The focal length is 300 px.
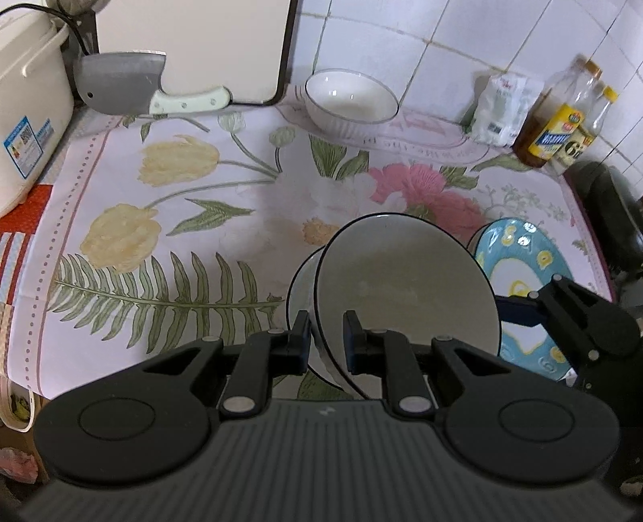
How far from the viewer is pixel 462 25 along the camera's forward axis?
0.309 meters

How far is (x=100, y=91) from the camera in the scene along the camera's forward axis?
0.291 m

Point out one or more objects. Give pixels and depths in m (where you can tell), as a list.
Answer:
- white bag (500, 111): 0.392 m
- cleaver (121, 80): 0.291 m
- rice cooker (28, 121)
- blue patterned plate (519, 257): 0.319 m
- white cutting board (193, 40): 0.283 m
- floral cloth (181, 241): 0.268 m

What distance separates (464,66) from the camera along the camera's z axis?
1.221 ft

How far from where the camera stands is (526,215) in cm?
40.2

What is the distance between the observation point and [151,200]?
0.280 meters

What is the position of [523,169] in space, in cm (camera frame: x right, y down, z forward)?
(37.8, -14.8, 46.4)

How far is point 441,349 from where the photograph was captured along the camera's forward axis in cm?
8.6

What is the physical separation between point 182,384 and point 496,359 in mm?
89

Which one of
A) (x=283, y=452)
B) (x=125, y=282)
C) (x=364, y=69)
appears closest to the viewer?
(x=283, y=452)

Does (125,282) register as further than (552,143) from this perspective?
No

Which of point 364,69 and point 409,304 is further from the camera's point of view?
point 364,69

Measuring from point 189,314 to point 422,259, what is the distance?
0.644 ft

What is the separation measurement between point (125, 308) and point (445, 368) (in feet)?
0.866

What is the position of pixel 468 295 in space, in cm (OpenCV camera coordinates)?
(8.8, 2.9, 16.6)

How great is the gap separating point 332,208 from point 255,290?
0.122 meters

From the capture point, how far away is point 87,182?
26.9cm

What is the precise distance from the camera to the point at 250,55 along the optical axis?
1.028 feet
